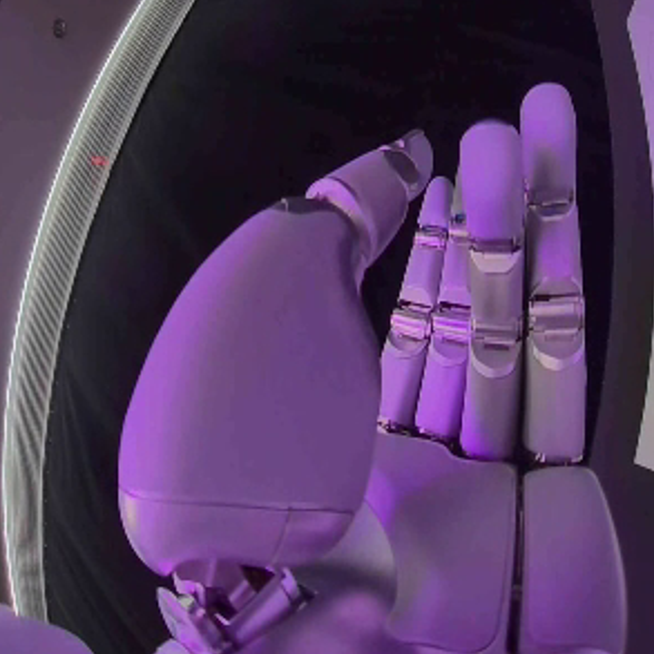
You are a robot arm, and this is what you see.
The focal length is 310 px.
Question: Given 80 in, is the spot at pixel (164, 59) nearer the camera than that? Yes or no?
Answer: Yes.

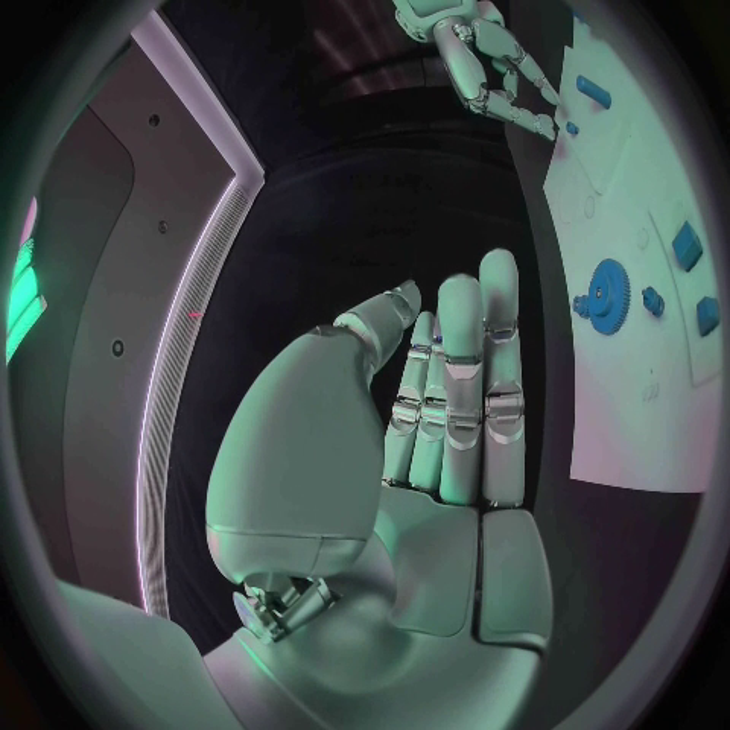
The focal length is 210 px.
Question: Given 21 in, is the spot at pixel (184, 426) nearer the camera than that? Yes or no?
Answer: No.

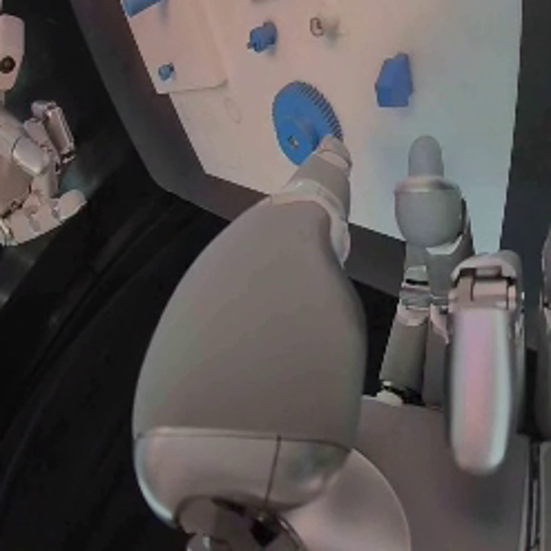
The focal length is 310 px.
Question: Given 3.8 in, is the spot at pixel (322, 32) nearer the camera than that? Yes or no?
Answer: No.

